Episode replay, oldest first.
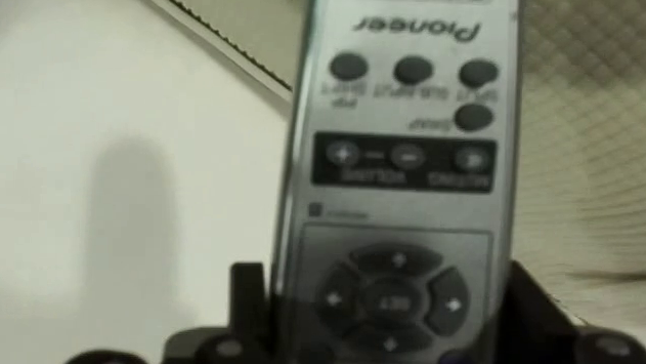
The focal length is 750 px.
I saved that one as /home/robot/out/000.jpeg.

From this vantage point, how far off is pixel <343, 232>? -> 14.2 cm
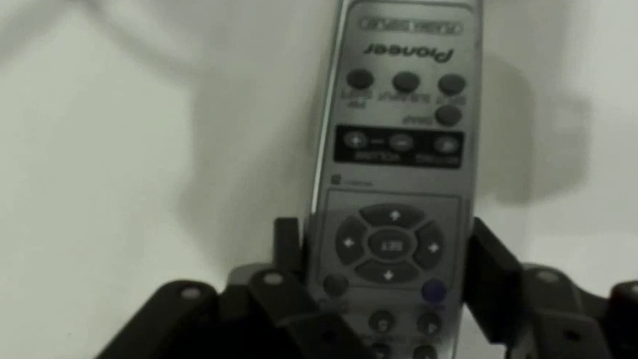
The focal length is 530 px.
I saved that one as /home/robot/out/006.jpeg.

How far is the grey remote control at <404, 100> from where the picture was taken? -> 14.9 cm
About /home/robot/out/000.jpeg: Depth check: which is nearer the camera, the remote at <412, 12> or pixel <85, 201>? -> The remote at <412, 12>
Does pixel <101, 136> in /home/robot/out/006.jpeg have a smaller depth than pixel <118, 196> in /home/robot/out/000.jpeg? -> Yes
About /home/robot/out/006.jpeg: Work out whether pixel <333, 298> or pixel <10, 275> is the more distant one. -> Pixel <10, 275>
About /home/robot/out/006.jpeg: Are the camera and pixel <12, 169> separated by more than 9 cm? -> Yes
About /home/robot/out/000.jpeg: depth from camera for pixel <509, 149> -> 14.6 cm
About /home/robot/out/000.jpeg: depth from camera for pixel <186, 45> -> 41.7 cm
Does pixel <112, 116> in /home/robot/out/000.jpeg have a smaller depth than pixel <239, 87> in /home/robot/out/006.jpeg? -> No
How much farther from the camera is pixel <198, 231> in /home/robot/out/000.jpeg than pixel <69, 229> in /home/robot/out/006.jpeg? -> 22.4 cm
